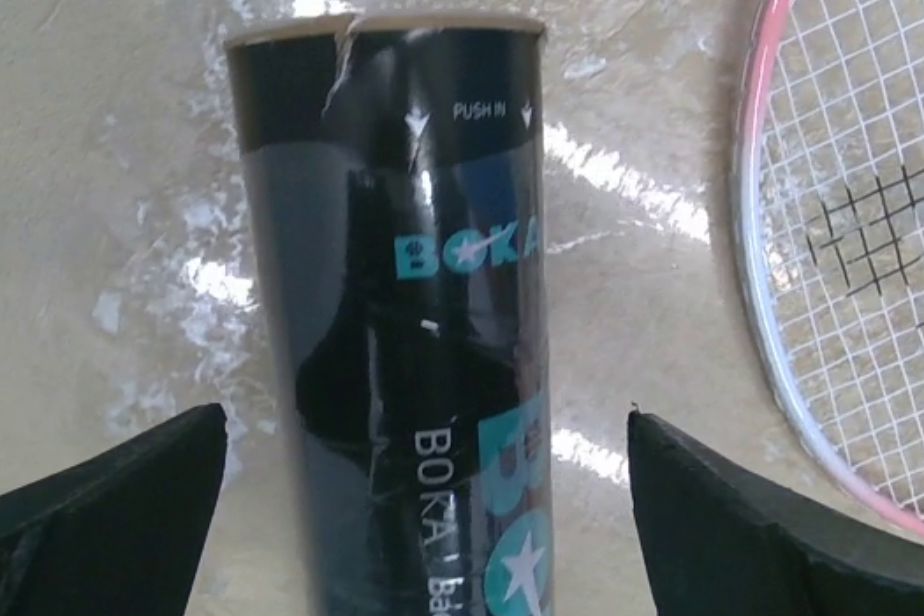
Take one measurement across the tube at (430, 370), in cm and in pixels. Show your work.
True size ≈ 5.8 cm
Edges: (280, 373), (547, 368)
Apparent size = √((547 − 280)² + (373 − 368)²) = 267 px
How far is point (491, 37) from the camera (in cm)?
12.2
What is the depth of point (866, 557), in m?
0.073
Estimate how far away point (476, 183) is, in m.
0.127
